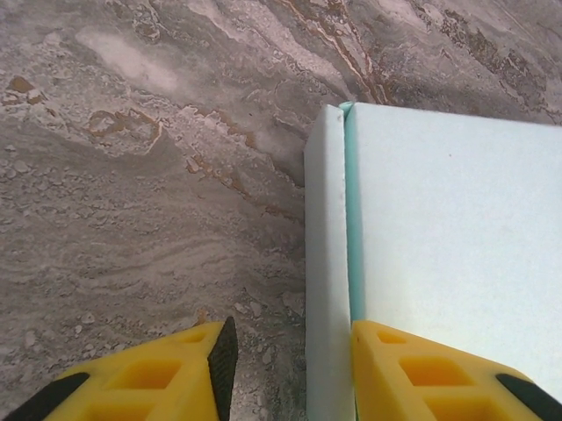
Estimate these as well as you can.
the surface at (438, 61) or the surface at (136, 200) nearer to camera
The surface at (136, 200)
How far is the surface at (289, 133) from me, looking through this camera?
14.4 cm
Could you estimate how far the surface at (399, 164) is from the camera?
11.7 cm
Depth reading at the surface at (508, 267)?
11.7 cm
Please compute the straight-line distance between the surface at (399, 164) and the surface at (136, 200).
8.8 cm
